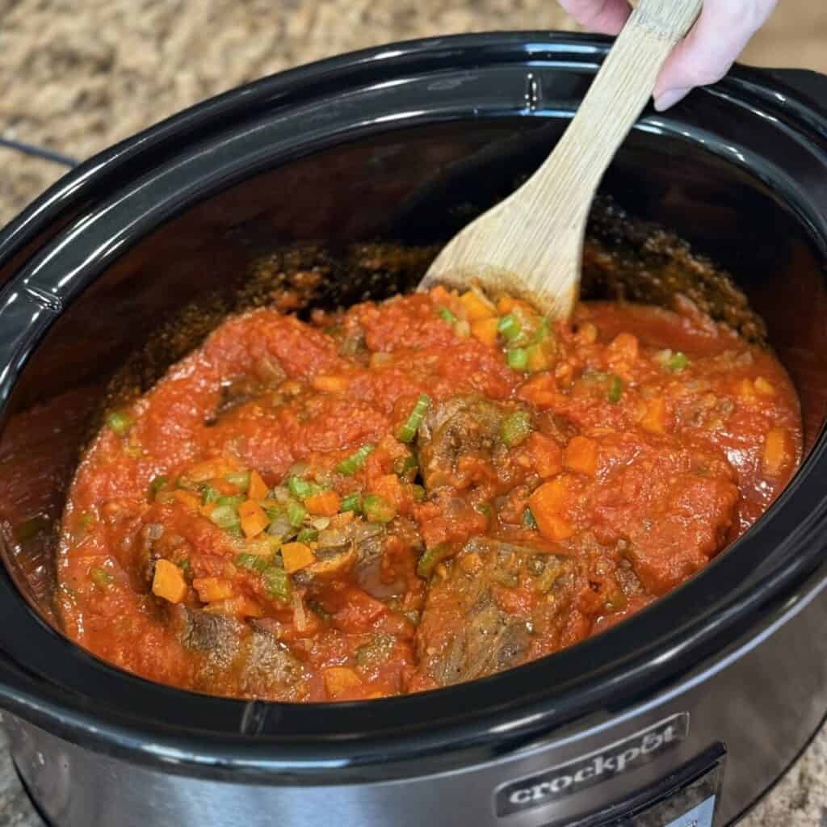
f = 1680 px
In the depth comparison of the crockpot logo text and the diced carrot near column 553, row 509, the closer one is the crockpot logo text.
The distance from the camera to the surface at column 384, row 443 comes out to 62.0 cm.
Straight-line distance, the crockpot logo text near column 592, row 766 to the diced carrot near column 553, row 509: 13.6 cm.
Depth-wise, of the surface at column 55, row 558 and the surface at column 640, row 671, the nearer is the surface at column 640, row 671.
